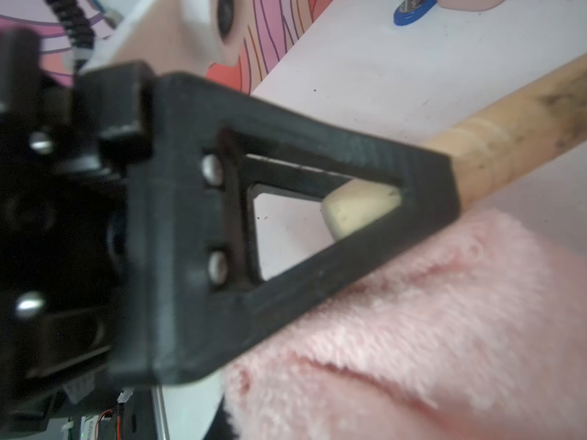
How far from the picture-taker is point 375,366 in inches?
2.10

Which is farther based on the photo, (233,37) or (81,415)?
(81,415)

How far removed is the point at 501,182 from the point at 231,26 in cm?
11.1

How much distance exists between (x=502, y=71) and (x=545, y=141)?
205mm

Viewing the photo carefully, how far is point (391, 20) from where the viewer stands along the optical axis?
0.324 metres

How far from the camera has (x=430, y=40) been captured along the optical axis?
277mm

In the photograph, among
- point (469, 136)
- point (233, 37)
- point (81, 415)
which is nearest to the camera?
point (469, 136)

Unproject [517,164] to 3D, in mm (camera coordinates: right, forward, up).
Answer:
(60, 72, 14)

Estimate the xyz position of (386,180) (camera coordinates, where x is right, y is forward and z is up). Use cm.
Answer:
(2.3, 6.4, 0.9)

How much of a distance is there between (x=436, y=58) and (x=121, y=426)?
1.543 ft

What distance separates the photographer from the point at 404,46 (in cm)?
29.3

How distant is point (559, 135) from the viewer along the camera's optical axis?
0.075m

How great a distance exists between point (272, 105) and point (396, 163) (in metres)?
0.034

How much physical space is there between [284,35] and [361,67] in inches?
9.73

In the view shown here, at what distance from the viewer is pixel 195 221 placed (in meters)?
0.053

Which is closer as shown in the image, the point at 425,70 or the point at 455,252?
the point at 455,252

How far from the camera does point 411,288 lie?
0.060 meters

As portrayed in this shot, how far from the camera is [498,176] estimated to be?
0.071 m

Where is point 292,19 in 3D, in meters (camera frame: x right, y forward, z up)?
(-0.005, 0.468, 0.354)

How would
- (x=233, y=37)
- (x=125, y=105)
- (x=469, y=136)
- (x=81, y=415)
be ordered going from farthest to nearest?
(x=81, y=415) > (x=233, y=37) > (x=469, y=136) > (x=125, y=105)

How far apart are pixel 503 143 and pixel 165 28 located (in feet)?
0.365

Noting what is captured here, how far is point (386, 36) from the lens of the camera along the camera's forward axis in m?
0.316

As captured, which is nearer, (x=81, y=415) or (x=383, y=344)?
(x=383, y=344)
